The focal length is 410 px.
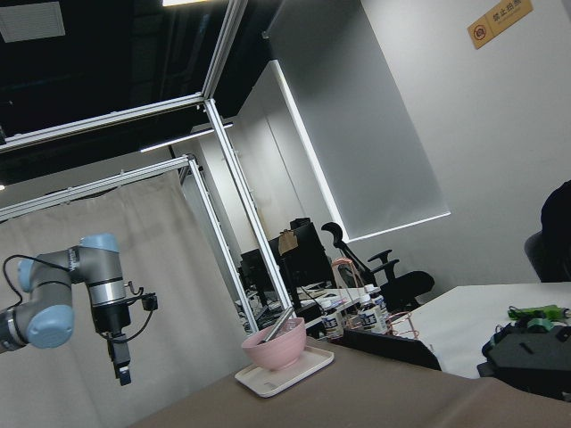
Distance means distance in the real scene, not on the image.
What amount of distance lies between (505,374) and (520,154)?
224.6 cm

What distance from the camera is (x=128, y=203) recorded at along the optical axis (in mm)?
1919

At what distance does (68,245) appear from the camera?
179.9 centimetres

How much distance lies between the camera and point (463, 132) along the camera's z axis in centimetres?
284.7

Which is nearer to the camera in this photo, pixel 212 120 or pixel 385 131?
pixel 212 120

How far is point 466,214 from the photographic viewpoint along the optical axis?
3.02m

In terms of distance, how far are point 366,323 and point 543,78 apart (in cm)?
197.7

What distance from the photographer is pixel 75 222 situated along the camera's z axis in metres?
1.83

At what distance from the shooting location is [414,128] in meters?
3.26

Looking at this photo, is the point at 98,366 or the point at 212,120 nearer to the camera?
the point at 212,120

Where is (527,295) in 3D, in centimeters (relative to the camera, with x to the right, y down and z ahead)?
(73.3, 25.2, 125.1)

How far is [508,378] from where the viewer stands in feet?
2.14

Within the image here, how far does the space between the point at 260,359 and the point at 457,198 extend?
239.2 cm

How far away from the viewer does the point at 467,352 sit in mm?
1042

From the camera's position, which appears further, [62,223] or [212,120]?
[62,223]

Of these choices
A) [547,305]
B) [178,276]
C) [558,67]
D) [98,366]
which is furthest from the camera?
[558,67]

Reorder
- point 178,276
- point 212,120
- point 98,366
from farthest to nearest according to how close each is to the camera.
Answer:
point 178,276 → point 98,366 → point 212,120

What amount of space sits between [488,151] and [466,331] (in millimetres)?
1896

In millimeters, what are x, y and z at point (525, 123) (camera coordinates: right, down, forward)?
(1416, -530, 2446)

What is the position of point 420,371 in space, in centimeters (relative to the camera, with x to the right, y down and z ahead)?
(26.3, 31.2, 81.0)

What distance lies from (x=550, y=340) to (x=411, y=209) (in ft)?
9.71

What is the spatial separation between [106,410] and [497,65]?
276.2cm

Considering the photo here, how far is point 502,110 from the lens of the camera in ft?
8.36
